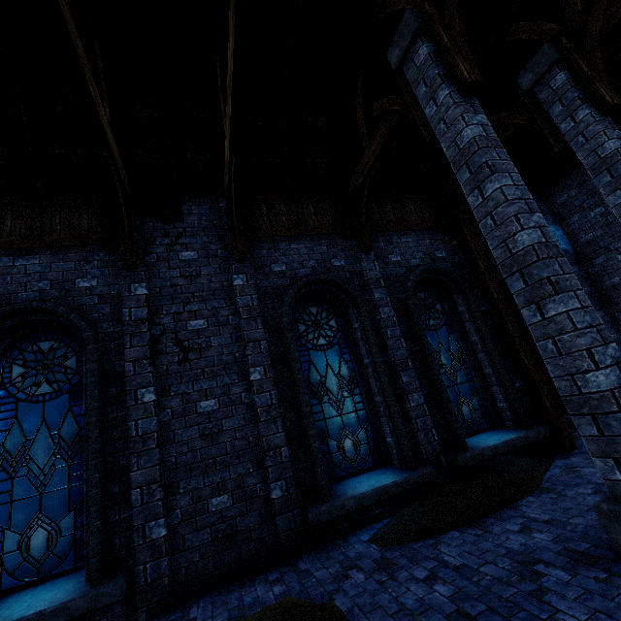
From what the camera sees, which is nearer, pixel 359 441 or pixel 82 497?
pixel 82 497

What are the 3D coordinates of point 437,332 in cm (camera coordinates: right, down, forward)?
(317, 55, 777)

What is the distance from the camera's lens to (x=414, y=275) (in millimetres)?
7379

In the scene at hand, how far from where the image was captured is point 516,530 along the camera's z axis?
4008 millimetres

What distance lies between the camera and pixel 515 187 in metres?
3.78

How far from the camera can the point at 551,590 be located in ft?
9.30

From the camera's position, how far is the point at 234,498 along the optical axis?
497 centimetres

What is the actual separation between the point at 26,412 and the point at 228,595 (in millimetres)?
4168

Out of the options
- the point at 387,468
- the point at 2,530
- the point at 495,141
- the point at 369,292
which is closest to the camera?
the point at 495,141

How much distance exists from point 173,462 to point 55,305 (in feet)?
10.5

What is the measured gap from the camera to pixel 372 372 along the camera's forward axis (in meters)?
6.38

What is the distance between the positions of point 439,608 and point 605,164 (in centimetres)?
679

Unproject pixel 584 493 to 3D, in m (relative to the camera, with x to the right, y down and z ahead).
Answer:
(4.01, 2.67, 4.54)

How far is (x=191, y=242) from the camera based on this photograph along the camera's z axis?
21.1ft

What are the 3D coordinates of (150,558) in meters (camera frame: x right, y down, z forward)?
(-2.25, 3.50, 4.38)

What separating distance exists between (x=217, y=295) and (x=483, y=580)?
18.4 feet

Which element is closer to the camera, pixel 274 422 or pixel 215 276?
pixel 274 422

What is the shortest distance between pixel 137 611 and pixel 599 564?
5475 millimetres

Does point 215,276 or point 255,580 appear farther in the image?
point 215,276

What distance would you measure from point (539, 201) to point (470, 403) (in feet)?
25.4

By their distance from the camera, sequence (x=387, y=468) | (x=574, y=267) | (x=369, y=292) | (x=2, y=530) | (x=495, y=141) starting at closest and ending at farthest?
(x=495, y=141) → (x=2, y=530) → (x=387, y=468) → (x=369, y=292) → (x=574, y=267)

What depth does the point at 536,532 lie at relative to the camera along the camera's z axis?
12.6ft

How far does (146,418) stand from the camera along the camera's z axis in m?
4.99
